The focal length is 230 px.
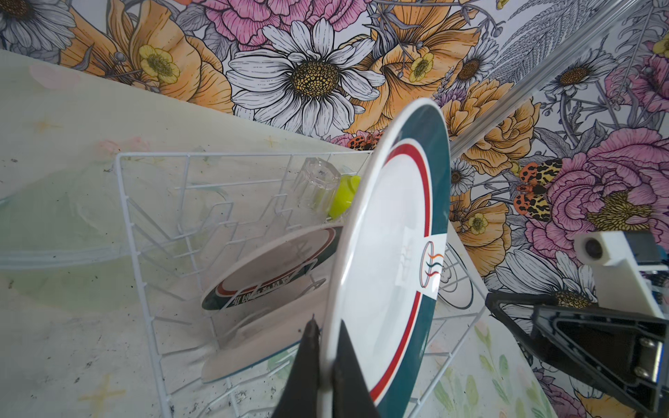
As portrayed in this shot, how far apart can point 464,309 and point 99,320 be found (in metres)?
0.65

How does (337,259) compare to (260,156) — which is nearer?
(337,259)

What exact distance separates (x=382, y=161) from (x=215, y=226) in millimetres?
330

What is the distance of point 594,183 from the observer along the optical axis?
22.68 inches

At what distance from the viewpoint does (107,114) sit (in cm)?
34.4

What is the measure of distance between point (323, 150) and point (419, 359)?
480 millimetres

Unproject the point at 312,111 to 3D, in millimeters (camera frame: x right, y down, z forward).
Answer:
(-54, -223, 564)

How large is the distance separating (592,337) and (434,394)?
0.905ft

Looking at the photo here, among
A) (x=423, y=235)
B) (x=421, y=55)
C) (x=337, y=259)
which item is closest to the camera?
(x=337, y=259)

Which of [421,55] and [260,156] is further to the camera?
[421,55]

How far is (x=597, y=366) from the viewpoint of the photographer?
0.642ft

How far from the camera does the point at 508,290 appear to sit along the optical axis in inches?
27.62

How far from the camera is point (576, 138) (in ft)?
1.98

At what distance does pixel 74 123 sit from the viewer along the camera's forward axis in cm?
31.3

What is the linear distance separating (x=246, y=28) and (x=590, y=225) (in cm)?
84.3

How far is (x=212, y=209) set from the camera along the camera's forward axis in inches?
14.18

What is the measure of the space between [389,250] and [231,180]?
333 mm

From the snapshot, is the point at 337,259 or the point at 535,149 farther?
the point at 535,149

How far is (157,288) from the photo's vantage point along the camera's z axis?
27.0 cm

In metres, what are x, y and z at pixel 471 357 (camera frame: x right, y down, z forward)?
(0.277, 0.282, 0.499)

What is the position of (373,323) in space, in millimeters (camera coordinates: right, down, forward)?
(25, 70, 157)

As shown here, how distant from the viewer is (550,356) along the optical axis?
0.26 metres

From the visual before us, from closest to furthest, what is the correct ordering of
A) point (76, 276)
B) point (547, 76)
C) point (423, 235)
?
1. point (423, 235)
2. point (76, 276)
3. point (547, 76)
